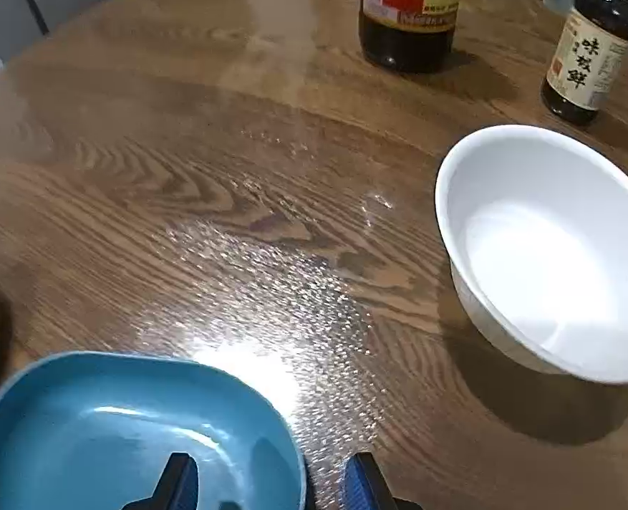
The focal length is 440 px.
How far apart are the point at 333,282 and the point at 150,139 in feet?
0.476

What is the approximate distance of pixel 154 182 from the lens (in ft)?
0.745

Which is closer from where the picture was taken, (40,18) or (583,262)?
(583,262)

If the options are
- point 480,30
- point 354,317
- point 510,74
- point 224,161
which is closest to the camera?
point 354,317

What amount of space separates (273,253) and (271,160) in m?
0.061

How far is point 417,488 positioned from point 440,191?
10.9 cm

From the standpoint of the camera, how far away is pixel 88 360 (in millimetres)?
149

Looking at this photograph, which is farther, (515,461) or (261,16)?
(261,16)

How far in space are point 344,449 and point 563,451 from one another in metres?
0.095

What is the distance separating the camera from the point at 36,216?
0.719 feet

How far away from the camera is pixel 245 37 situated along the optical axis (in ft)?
1.024

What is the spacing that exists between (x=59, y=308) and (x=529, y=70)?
0.357 metres

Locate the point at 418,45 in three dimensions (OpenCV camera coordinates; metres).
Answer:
(0.068, -0.137, 0.258)

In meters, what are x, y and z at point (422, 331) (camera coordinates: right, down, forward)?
(0.046, 0.031, 0.179)

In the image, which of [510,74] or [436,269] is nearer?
[436,269]

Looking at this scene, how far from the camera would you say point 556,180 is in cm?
18.8

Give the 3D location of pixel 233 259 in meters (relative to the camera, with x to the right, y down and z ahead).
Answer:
(-0.036, 0.002, 0.198)

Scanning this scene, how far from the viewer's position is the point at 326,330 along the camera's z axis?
0.179 m

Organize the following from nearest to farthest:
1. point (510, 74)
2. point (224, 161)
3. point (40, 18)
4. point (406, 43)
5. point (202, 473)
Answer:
point (202, 473) → point (224, 161) → point (406, 43) → point (510, 74) → point (40, 18)

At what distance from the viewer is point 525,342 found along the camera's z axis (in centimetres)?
12.5

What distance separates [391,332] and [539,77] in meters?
0.256

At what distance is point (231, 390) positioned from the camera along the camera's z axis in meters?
0.147

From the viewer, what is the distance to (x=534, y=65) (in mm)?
305
